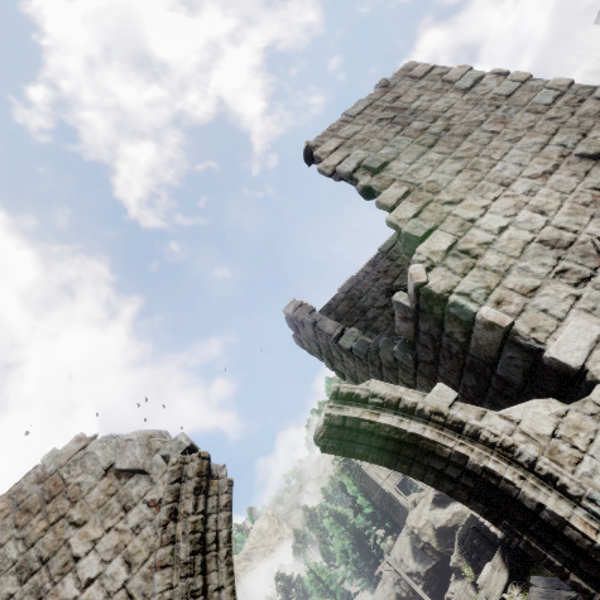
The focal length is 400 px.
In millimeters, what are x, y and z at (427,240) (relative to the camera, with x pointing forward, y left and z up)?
(6454, -1965, 967)

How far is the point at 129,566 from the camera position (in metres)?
4.63

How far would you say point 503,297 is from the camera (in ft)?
18.7

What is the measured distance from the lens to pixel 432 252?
6294 mm

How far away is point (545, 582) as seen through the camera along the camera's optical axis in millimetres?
15807

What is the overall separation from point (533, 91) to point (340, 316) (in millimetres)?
7346

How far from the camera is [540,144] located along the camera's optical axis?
734 cm

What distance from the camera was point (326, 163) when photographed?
26.7 feet

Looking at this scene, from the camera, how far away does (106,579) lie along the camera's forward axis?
15.1 ft

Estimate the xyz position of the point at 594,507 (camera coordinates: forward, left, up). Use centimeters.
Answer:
(412, -264, -184)

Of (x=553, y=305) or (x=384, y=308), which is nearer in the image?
(x=553, y=305)

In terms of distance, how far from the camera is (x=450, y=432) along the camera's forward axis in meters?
4.76

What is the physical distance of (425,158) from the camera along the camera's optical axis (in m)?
7.73

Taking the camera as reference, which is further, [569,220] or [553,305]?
[569,220]

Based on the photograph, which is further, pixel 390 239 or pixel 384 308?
pixel 390 239

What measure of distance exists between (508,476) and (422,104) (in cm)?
756

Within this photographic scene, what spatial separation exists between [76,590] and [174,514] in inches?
51.7

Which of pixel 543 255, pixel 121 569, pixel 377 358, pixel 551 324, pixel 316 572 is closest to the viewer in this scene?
pixel 121 569

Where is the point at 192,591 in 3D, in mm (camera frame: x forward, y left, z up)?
(4291, 1106, -2907)

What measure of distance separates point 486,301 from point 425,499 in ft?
112

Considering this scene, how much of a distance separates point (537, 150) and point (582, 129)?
3.08 ft

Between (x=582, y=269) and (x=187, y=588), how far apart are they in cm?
610

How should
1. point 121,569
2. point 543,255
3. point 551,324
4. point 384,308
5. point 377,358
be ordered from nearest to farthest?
point 121,569, point 551,324, point 543,255, point 377,358, point 384,308
